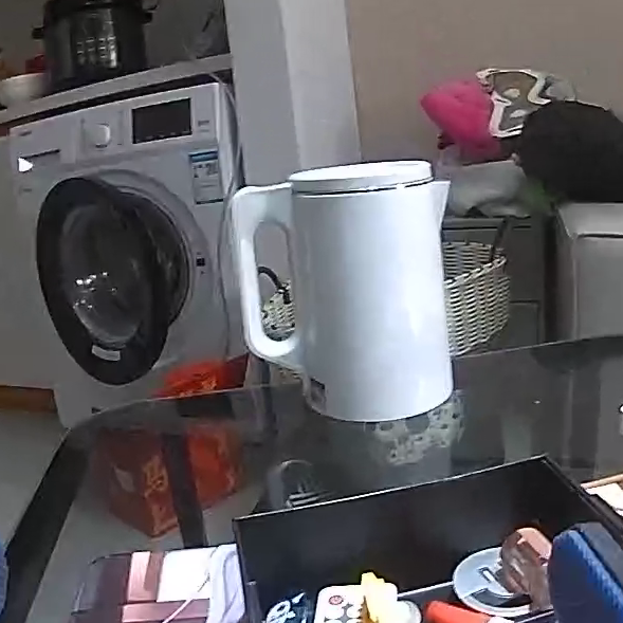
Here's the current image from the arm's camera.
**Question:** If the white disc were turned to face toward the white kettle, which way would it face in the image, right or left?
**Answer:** Left

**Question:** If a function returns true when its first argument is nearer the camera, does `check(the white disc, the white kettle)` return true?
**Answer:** Yes

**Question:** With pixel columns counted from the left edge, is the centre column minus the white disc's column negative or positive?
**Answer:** Negative

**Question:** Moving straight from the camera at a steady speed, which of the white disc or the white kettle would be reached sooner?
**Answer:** The white disc

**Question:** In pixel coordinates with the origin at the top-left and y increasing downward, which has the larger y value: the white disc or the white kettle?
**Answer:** The white disc

